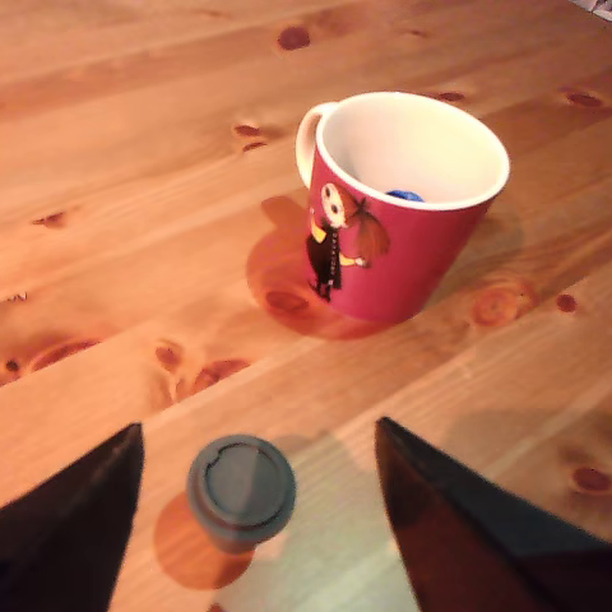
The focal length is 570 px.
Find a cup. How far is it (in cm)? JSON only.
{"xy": [379, 249], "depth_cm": 24.6}
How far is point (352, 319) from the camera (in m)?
0.291
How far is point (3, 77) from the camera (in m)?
0.405
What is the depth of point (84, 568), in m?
0.094
